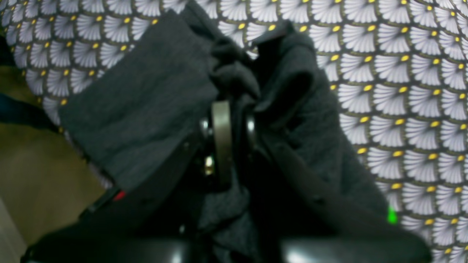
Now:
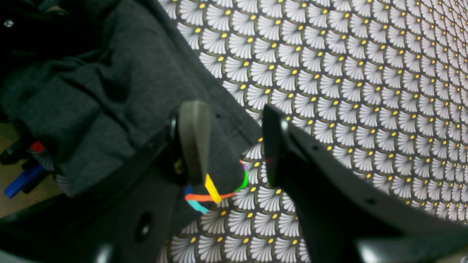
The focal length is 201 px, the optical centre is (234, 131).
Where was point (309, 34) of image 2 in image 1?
[419, 37]
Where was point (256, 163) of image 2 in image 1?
hidden
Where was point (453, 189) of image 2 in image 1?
out of view
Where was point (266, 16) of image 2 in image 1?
[355, 24]
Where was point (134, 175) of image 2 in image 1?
on the gripper
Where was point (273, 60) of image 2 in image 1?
[370, 78]
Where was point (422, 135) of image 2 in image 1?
out of view
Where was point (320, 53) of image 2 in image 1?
[438, 60]
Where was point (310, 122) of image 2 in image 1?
[430, 156]
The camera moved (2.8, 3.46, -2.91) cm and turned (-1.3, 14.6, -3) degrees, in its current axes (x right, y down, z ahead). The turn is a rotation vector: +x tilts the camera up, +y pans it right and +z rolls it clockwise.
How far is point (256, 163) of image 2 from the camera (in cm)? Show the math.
In image 1: hidden, so can't triangulate
Estimated depth ~ 21.3 cm
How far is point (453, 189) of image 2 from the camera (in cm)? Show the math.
In image 1: out of view, so can't triangulate
Estimated depth ~ 26.3 cm
